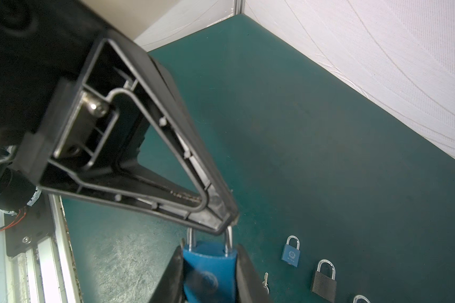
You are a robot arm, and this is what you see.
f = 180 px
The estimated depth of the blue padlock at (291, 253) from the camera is 29.0 cm.
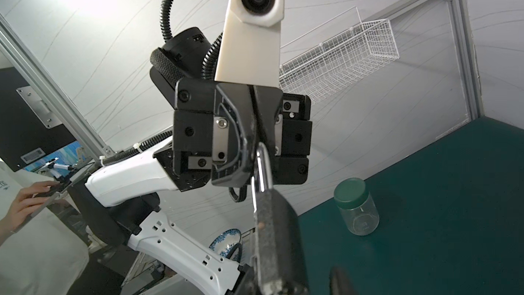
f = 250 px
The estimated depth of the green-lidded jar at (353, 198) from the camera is 56.7 cm.
